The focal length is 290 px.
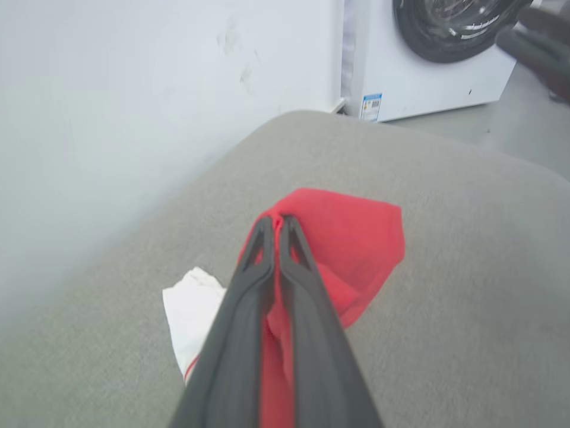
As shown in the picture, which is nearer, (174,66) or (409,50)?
(174,66)

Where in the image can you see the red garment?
(351, 244)

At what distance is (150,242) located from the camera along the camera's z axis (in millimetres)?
368

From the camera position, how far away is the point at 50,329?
0.294m

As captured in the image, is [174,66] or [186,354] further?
[174,66]

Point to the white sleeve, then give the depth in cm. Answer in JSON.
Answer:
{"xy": [190, 310], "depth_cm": 27.6}

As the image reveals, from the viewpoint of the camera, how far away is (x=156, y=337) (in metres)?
0.271

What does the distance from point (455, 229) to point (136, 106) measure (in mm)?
525

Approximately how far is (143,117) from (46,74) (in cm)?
15.3

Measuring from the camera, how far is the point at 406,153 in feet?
1.520

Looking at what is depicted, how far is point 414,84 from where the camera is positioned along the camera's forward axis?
108.3 cm

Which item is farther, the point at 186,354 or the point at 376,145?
the point at 376,145

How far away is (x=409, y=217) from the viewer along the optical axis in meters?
0.358

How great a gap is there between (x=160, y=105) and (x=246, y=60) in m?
0.246

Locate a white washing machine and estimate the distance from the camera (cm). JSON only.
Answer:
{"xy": [434, 59], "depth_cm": 100.7}

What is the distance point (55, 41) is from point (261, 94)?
456mm

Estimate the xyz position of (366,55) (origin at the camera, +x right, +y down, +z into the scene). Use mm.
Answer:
(271, -532, 945)

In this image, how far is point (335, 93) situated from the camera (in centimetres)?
108.7

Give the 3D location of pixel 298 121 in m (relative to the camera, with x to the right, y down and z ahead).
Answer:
(0.027, -0.181, 0.563)

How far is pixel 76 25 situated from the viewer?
0.381m
